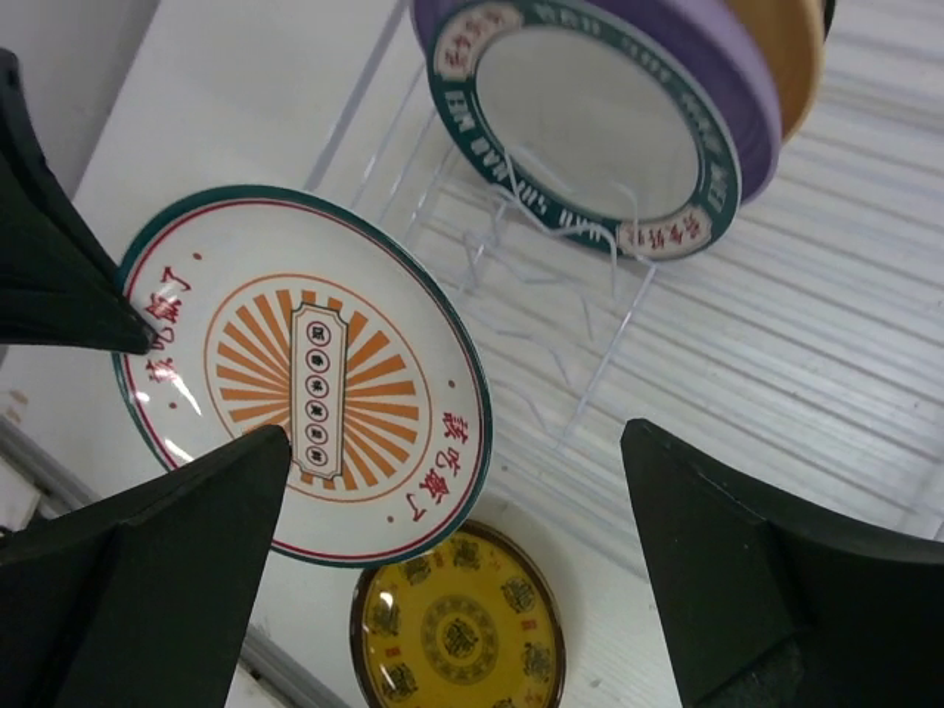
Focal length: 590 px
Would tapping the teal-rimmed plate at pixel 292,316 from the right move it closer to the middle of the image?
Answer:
No.
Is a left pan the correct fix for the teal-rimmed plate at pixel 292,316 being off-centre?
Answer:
Yes.
